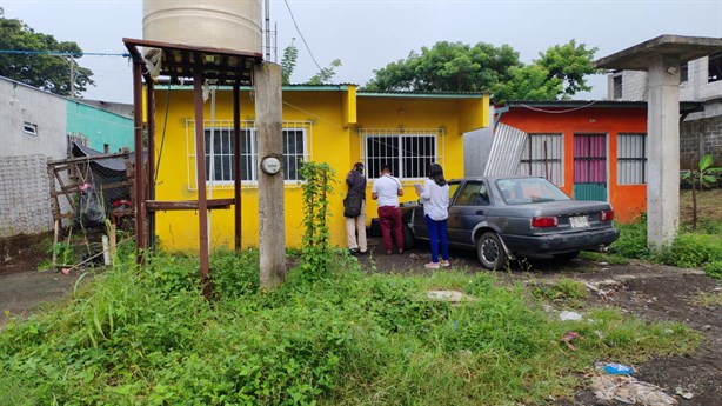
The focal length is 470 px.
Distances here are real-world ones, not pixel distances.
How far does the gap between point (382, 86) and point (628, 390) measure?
21.4 m

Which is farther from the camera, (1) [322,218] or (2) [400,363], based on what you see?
(1) [322,218]

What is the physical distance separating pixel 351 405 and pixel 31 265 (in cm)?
761

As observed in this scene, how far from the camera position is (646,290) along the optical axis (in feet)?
19.8

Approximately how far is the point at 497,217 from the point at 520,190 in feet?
2.15

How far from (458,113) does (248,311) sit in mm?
7430

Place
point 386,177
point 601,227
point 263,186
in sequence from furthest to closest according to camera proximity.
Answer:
point 386,177
point 601,227
point 263,186

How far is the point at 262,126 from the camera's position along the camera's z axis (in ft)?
15.5

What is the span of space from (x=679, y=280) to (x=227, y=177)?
757 centimetres

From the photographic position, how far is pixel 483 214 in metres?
7.15

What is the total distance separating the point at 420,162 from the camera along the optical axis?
10.4 meters

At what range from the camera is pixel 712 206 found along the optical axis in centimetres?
1206

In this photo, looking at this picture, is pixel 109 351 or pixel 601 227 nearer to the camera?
pixel 109 351

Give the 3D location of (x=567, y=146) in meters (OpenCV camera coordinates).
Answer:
(4.84, -1.32, 11.03)

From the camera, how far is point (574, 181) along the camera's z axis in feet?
36.6

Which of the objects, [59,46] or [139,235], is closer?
[139,235]

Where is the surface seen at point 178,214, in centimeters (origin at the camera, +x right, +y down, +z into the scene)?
(-337, 22, 865)

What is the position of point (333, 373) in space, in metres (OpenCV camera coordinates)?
(-0.19, 1.19, 3.29)

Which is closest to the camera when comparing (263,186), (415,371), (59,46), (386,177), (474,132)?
(415,371)

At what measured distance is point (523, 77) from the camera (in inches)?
816

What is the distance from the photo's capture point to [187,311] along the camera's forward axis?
4094 millimetres

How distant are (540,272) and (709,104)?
15.8 meters

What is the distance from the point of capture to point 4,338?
395 centimetres
